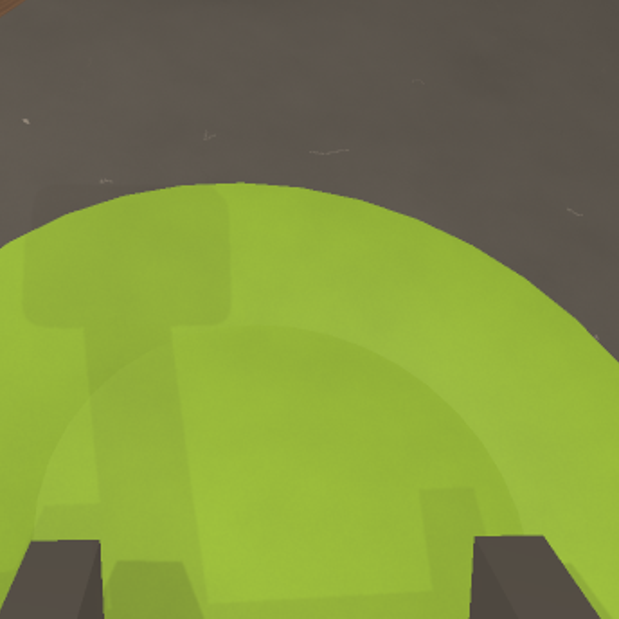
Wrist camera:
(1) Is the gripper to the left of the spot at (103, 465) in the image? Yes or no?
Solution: no
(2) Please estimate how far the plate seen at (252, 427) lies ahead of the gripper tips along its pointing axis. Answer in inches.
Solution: About 2.4 in along the axis.
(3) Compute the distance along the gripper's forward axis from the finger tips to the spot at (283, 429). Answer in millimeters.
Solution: Approximately 62 mm.
